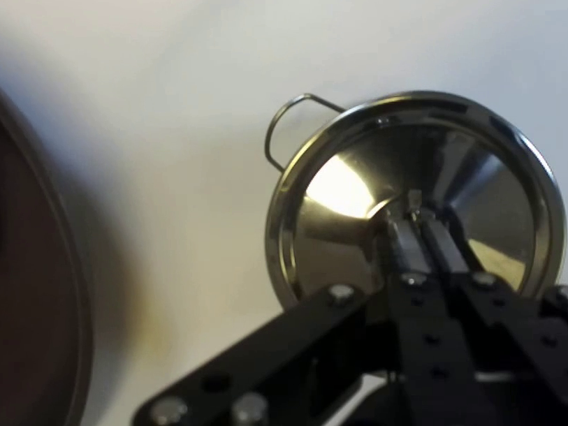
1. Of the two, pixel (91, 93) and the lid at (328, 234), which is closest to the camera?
the lid at (328, 234)
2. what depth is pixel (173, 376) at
12.0in
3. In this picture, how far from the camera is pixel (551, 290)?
4.7in
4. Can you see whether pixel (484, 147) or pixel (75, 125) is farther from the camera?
pixel (75, 125)
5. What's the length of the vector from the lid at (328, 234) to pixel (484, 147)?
2.6in
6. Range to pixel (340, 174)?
7.5in
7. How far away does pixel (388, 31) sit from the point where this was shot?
9.5in
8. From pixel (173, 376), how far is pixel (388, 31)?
8.8in
